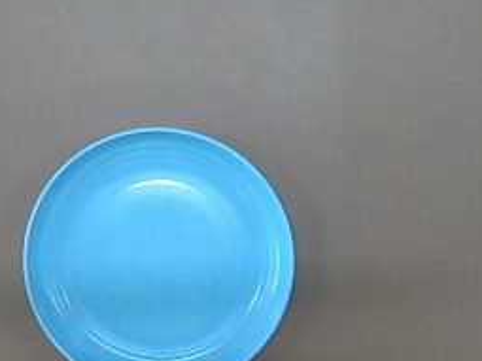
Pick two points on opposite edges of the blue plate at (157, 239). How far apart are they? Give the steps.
True size ≈ 19.5 cm
Opposite edges: (25, 260), (293, 260)
Apparent size = 293 - 25 = 268 px
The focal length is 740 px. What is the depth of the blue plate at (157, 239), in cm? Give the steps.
Depth = focal length * true size / apparent size = 740 * 19.5 / 268 = 53.8 cm
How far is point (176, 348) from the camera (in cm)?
55.8
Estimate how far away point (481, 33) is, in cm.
53.0
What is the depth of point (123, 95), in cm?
54.1
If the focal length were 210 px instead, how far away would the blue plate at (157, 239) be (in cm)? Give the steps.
Depth = focal length * true size / apparent size = 210 * 19.5 / 268 = 15.3 cm
